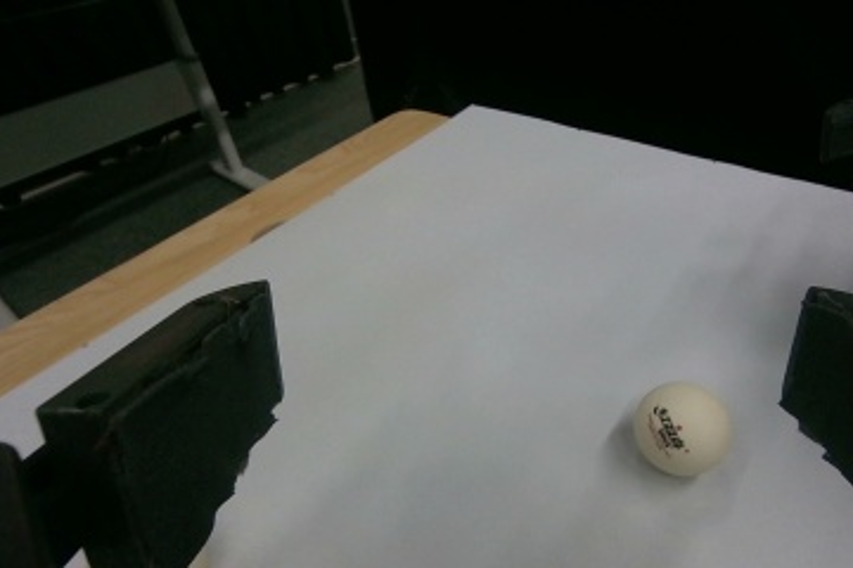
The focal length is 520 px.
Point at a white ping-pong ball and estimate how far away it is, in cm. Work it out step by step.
Position in the image: (681, 415)
Opposite edges: (651, 460), (714, 397)
Size in pixels = √((714 - 651)² + (460 - 397)²) = 89 px
Physical size ≈ 3.8 cm
Distance from the camera = focal length × physical size / size in pixels = 520 × 3.8 / 89 = 22.2 cm
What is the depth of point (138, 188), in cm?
171.5
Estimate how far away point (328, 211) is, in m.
0.40
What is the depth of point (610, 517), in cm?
21.8
